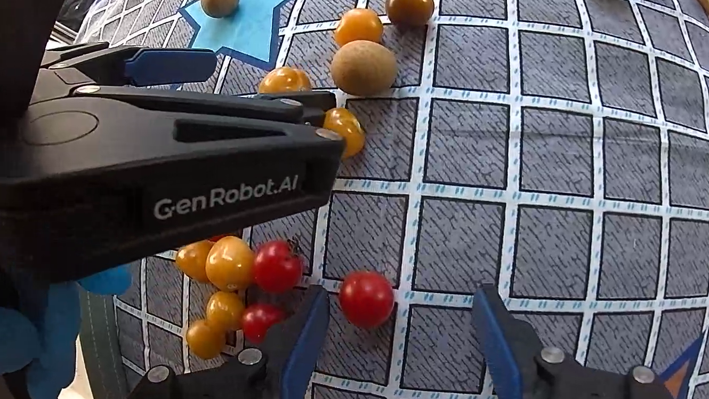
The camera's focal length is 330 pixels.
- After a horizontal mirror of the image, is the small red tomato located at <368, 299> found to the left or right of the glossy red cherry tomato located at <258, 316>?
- Left.
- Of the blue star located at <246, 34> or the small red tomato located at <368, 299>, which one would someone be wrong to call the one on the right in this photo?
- The blue star.
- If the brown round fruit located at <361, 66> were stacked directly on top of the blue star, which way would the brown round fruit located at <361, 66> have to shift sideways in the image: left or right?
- Left.
